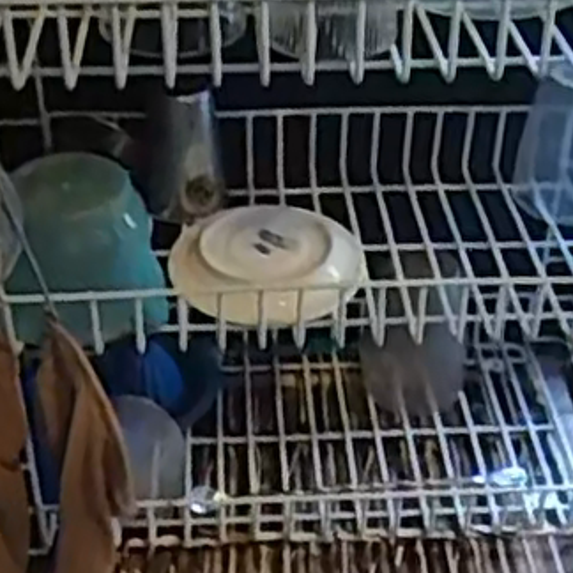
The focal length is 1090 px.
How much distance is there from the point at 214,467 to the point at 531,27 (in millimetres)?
427

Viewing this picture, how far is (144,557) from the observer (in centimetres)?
81.2

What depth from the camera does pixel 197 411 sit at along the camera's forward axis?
2.893ft

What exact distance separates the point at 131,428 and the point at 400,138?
30.6 centimetres

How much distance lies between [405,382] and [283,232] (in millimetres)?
232

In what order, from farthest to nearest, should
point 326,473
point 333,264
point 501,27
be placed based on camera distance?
point 326,473, point 333,264, point 501,27

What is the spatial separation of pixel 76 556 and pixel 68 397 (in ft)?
0.32

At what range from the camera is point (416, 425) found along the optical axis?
0.90m

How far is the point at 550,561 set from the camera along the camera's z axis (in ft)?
2.68

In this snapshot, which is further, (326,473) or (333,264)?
(326,473)

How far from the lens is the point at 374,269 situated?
2.530 ft

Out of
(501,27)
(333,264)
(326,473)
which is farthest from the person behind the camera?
(326,473)

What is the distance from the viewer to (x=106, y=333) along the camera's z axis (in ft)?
2.26

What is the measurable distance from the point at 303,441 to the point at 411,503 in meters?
0.10

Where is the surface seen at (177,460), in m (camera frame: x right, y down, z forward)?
(-0.086, 0.136, 0.864)

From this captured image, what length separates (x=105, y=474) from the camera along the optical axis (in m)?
0.63

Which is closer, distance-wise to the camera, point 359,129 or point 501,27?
point 501,27

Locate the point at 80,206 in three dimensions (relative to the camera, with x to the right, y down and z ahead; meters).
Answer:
(-0.131, -0.051, 0.684)

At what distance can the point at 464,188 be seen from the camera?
842mm

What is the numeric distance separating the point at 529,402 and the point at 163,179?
36.5cm

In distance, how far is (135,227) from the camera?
2.302 ft

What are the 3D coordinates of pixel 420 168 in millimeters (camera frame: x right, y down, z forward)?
(104, -92, 842)

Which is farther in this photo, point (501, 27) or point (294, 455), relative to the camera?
point (294, 455)
